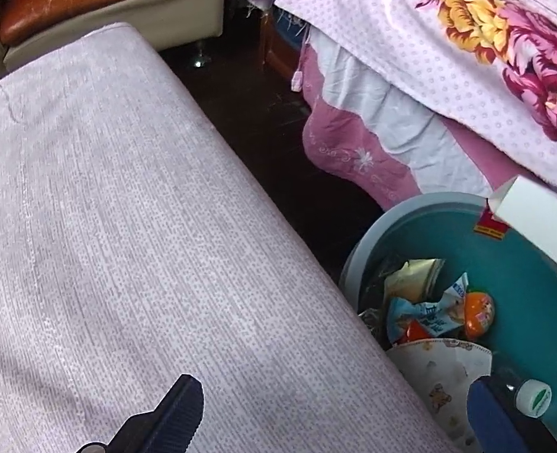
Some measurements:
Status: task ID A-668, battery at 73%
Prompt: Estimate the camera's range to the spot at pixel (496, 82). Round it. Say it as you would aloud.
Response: Twenty-nine centimetres.

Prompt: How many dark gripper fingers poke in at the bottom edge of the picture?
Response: Two fingers

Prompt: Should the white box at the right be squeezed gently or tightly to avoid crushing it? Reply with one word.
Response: Gently

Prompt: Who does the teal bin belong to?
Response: I can't tell who owns the bin from this photo.

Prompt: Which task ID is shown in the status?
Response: A-668

